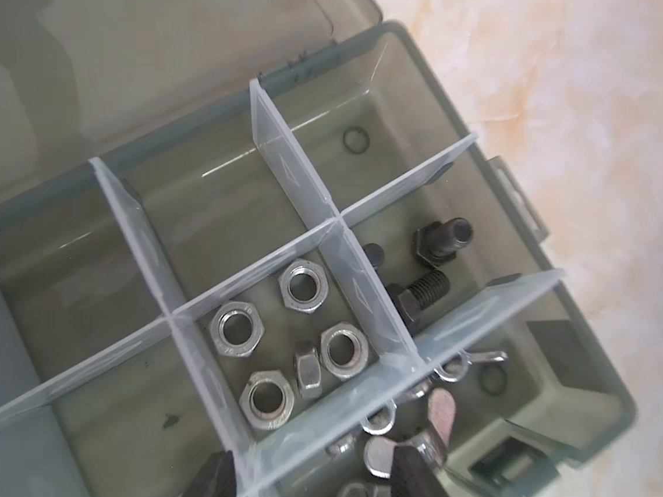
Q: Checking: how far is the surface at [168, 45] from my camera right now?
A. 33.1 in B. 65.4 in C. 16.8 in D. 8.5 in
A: D.
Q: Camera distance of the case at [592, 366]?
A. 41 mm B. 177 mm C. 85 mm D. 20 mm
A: B.
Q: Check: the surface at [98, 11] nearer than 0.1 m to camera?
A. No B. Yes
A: A.
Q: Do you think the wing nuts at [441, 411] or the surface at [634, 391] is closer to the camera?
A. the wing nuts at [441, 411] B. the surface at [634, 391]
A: A.
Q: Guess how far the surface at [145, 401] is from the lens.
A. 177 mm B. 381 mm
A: A.
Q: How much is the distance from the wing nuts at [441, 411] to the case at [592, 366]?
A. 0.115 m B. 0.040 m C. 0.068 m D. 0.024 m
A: C.
